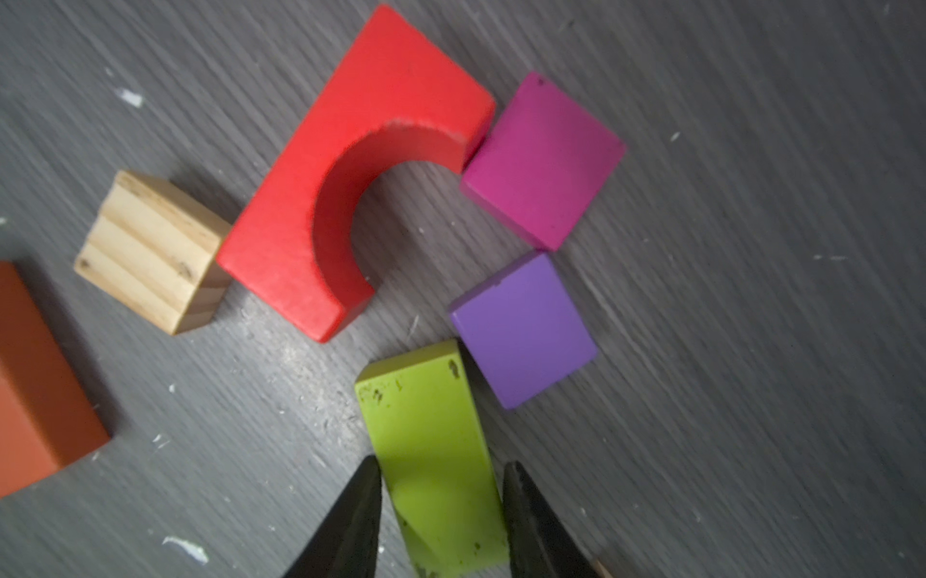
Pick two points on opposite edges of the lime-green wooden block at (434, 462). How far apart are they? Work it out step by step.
Real span ≈ 2.9 cm
Opposite edges: (384, 477), (487, 448)
Span in the image = √((487 - 384)² + (477 - 448)²) = 107 px
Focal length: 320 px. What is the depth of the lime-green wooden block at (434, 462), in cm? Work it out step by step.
Depth = focal length · real span / span in the image = 320 · 2.9 / 107 = 8.7 cm
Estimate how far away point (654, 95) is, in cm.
9.2
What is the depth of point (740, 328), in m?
0.100
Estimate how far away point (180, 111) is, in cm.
9.3
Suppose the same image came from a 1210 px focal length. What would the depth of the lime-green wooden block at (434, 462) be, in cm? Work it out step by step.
Depth = focal length · real span / span in the image = 1210 · 2.9 / 107 = 32.8 cm
